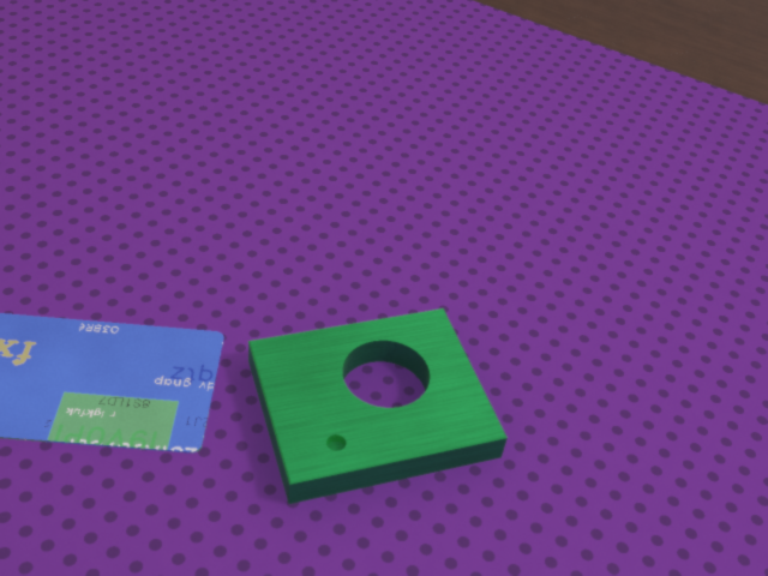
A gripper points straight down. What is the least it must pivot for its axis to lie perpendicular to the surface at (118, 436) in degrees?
0°
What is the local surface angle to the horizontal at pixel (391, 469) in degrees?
90°
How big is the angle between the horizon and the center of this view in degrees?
44°
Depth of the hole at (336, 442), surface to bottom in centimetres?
0.4 centimetres
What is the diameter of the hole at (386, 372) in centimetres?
3.1 centimetres
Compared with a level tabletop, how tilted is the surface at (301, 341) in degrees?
0°
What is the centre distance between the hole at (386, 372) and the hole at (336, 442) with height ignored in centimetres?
3.5 centimetres
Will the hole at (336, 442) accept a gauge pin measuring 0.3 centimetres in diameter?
yep
